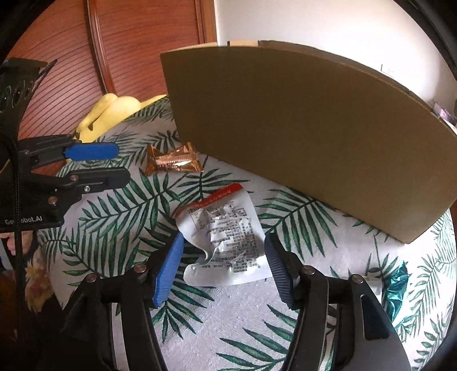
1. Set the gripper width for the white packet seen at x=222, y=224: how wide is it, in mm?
Just about 54 millimeters.
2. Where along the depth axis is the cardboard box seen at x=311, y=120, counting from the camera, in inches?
Maybe 4.0 inches.
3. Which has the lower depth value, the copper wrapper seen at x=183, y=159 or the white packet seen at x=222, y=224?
Should be the white packet.
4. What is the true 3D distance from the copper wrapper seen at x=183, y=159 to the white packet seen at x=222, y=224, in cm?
The distance is about 9.2 centimeters.
